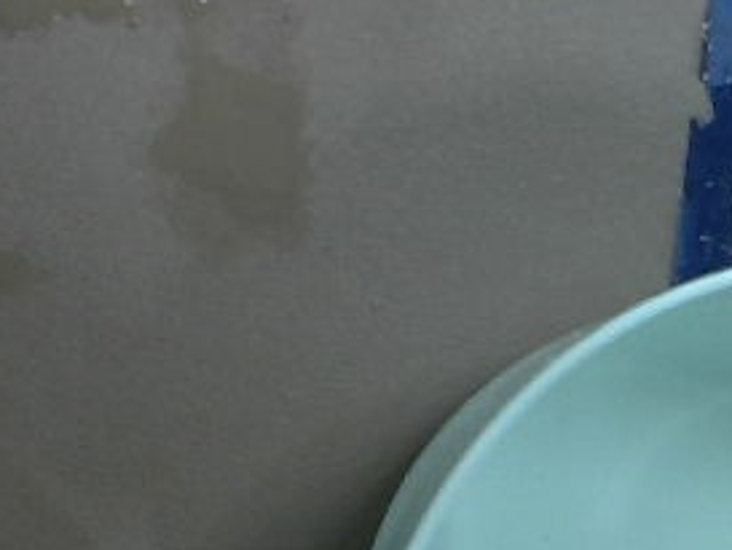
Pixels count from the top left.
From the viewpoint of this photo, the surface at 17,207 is 16.8 centimeters away.
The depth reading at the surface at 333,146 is 17.9 centimeters.
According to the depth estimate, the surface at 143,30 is 17.1 centimeters from the camera.
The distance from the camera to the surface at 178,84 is 17.3 centimeters.
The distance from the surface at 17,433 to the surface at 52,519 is 1.3 centimeters.
